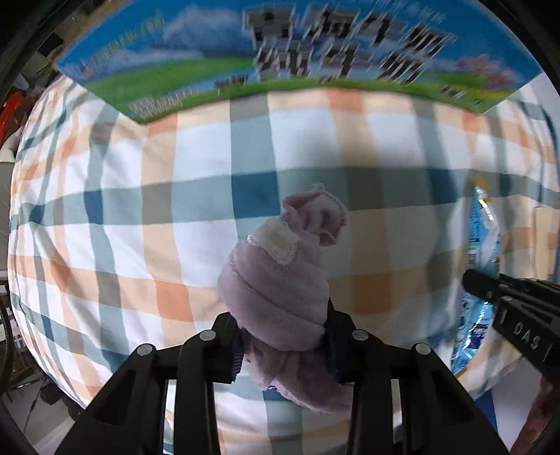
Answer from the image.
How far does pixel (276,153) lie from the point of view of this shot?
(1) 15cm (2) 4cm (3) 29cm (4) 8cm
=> 1
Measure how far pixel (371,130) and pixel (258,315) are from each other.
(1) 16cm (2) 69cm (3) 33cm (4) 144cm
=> 1
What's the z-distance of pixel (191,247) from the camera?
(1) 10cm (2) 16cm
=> 2
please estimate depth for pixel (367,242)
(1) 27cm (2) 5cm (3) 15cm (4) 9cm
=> 3
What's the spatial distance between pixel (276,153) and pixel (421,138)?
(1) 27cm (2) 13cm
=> 2
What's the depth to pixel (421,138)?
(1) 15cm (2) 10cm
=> 1
